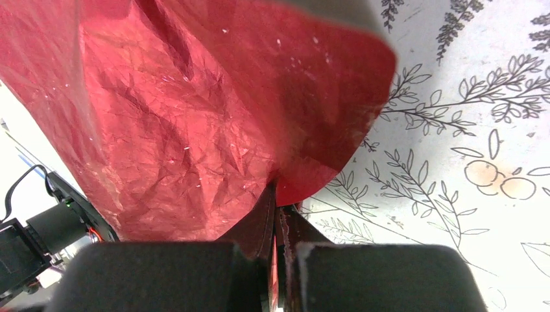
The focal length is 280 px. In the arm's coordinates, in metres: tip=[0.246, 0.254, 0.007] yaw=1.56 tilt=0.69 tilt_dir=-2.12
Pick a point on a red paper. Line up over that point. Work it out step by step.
Red paper: pixel (195, 99)
Where the gripper would land: (279, 188)
Error right in the picture ≈ -0.042 m
Error up in the picture ≈ 0.046 m
Picture right, in the arm's axes = (cos(yaw), sin(yaw)) = (cos(1.56), sin(1.56)) = (0.011, 1.000)
Picture up, in the arm's axes = (-sin(yaw), cos(yaw)) = (-1.000, 0.011)
Move = error right * picture right + error up * picture up = -0.042 * (0.011, 1.000) + 0.046 * (-1.000, 0.011) = (-0.046, -0.041) m
Target = tip + move = (0.246, 0.254) + (-0.046, -0.041) = (0.200, 0.213) m
Distance to move = sqrt((-0.046)^2 + (-0.041)^2) = 0.062 m
Lined up to begin with (within 0.02 m)? 0.062 >= 0.02, so no
